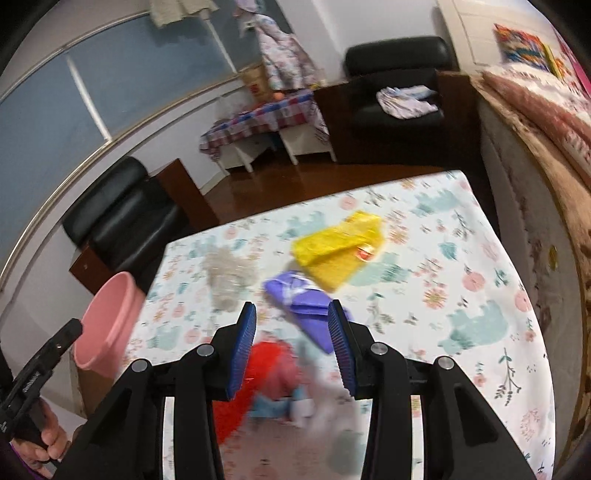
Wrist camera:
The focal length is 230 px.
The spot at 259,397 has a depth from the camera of 12.6 centimetres.
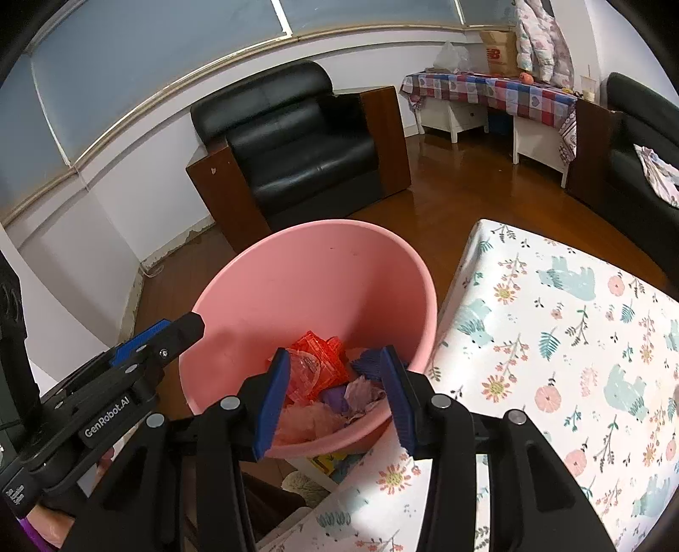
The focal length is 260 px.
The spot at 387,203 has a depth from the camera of 121.6 centimetres.
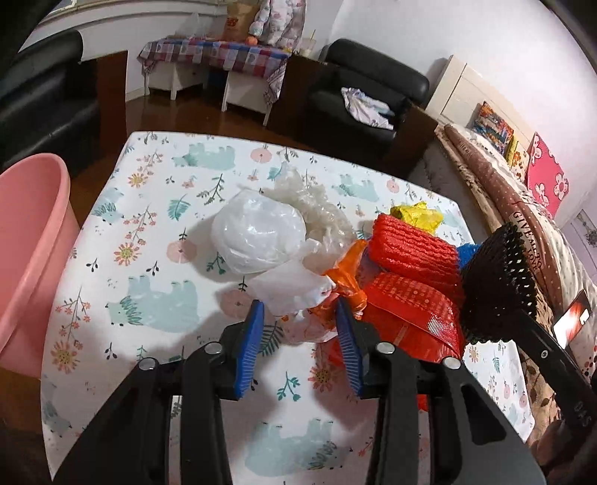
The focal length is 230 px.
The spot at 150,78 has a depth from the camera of 124.8 centimetres.
